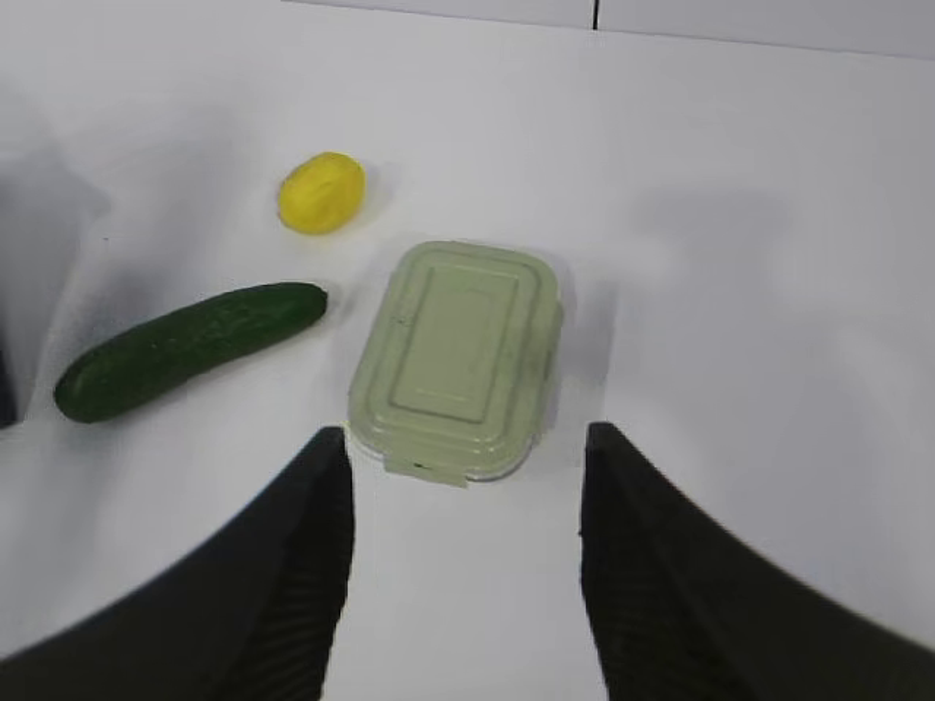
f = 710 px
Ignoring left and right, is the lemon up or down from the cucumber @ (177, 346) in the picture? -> up
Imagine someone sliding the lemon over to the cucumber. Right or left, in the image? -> left
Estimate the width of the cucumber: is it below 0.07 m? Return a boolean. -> true
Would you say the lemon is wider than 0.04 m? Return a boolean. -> true
